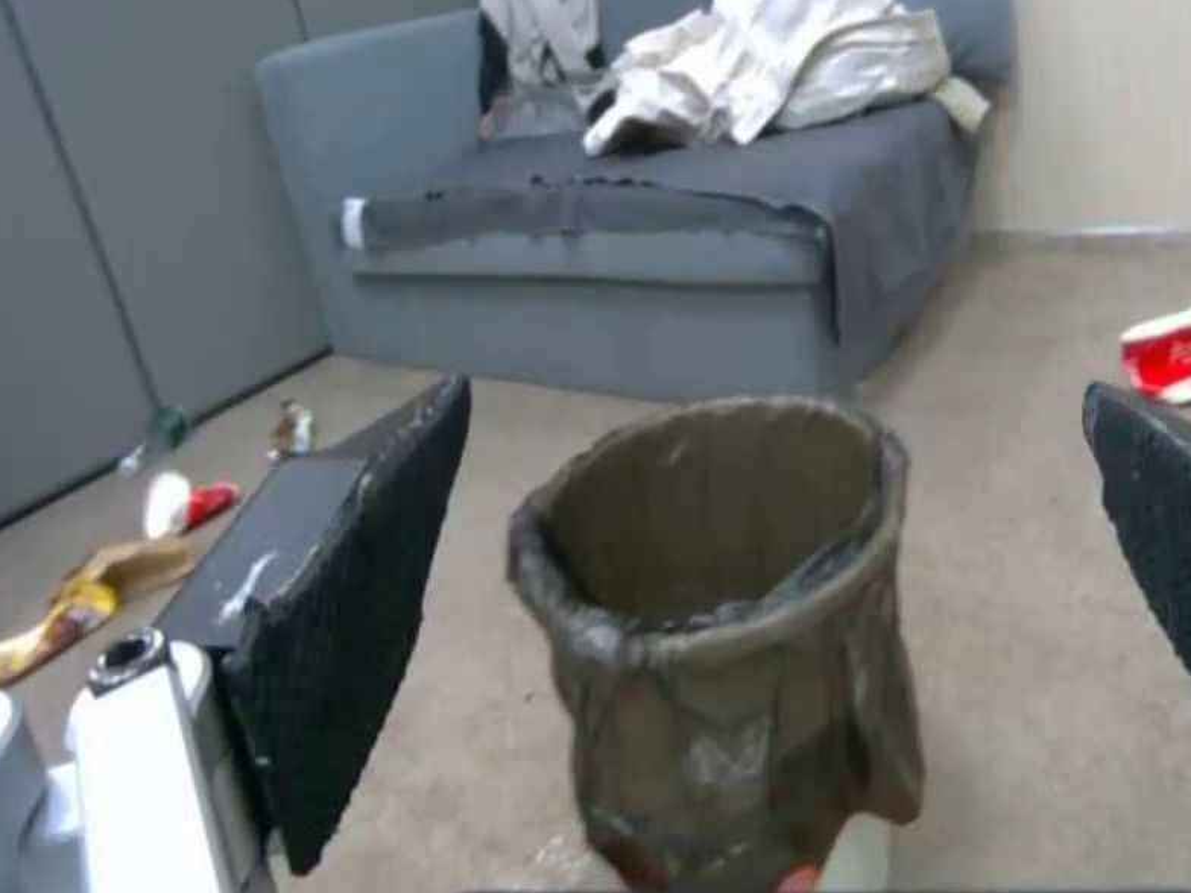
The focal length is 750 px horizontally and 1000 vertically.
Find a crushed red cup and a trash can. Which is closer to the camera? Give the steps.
Crushed red cup: pixel (1178, 353), depth ≈ 95.1 cm
Trash can: pixel (723, 638), depth ≈ 37.4 cm
Depths: 37.4 < 95.1
Closer: trash can
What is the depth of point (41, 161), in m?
1.435
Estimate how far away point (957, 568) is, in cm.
80.6
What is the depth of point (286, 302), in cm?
184.1
